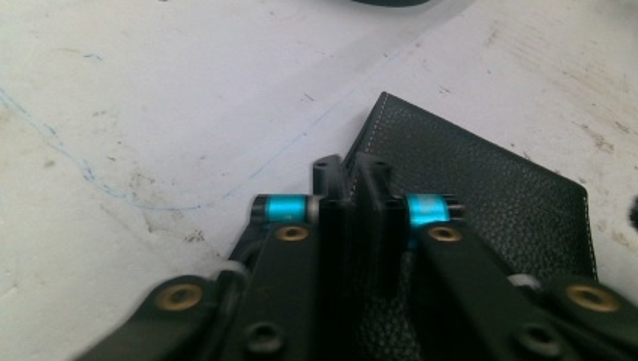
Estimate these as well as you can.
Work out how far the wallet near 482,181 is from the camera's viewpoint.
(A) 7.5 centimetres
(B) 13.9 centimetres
(B) 13.9 centimetres
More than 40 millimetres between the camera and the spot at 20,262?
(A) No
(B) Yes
(B) Yes
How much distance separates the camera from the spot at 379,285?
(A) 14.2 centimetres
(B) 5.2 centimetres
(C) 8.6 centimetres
(C) 8.6 centimetres
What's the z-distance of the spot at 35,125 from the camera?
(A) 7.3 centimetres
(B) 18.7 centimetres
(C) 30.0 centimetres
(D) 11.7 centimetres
(D) 11.7 centimetres
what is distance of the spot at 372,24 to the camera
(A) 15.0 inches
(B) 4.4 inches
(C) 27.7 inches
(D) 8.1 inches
(D) 8.1 inches
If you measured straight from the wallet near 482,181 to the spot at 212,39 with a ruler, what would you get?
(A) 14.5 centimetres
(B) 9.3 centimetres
(A) 14.5 centimetres
